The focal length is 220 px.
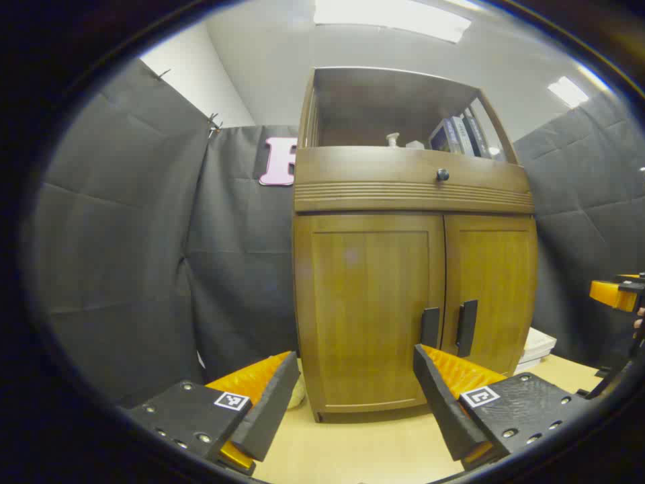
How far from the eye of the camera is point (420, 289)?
381 millimetres

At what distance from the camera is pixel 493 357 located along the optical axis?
0.348 meters

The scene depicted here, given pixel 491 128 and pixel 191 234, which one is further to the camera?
pixel 191 234

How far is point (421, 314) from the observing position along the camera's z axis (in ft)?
1.238

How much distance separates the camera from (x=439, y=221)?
0.385 meters

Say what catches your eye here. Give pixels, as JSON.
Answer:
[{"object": "pale worktop", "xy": [359, 443]}]

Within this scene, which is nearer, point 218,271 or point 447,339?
point 447,339

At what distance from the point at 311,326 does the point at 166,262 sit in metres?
0.707

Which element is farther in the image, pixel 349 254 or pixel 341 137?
pixel 341 137

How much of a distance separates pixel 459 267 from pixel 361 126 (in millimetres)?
822

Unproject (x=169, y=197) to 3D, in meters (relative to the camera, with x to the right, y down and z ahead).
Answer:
(-0.684, -0.221, 0.754)

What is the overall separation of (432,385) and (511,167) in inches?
24.21

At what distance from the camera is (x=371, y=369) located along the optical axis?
0.381m

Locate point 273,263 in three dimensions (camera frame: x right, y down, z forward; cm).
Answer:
(-22.0, 10.6, 94.1)

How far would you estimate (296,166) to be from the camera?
1.387 ft

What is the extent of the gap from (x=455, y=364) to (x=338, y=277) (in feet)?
0.999

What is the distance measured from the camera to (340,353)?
389 mm

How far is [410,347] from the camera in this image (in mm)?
376
